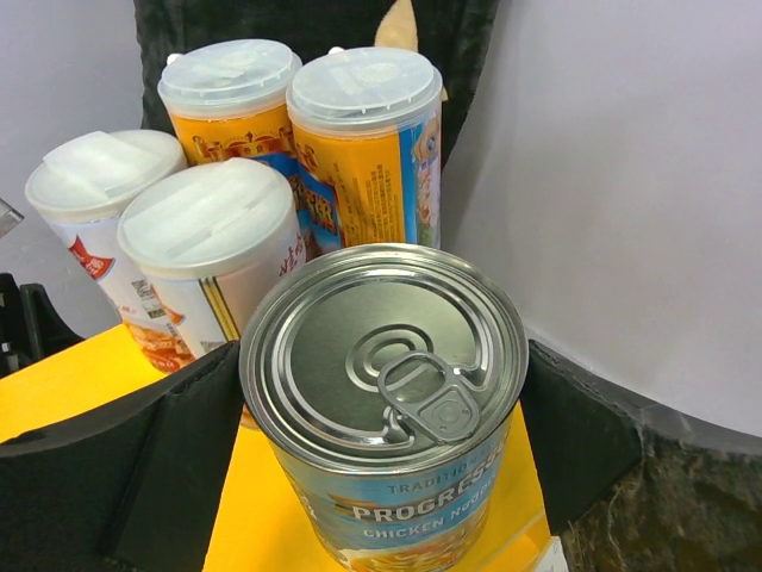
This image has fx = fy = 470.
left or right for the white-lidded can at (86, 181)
Left, judging by the image.
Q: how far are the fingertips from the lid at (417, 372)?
approx 34 mm
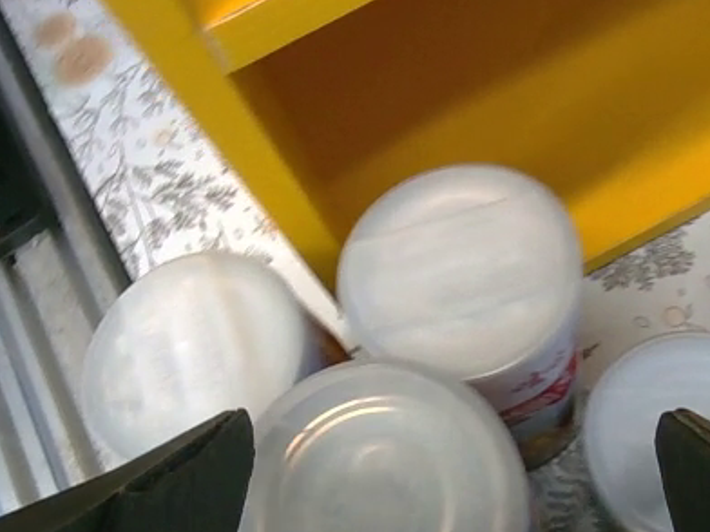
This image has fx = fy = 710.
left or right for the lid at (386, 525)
Left, judging by the image.
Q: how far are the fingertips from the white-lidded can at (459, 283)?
approx 51 mm
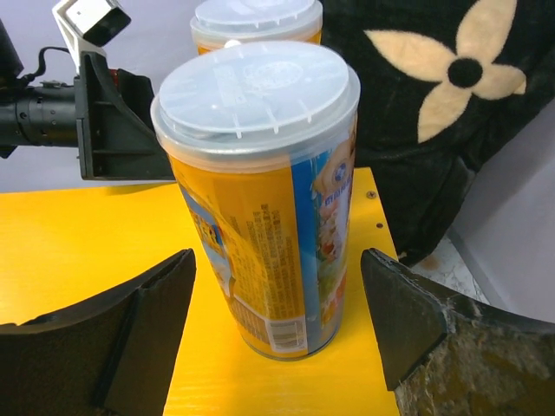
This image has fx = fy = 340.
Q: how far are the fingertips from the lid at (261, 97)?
approx 71 mm
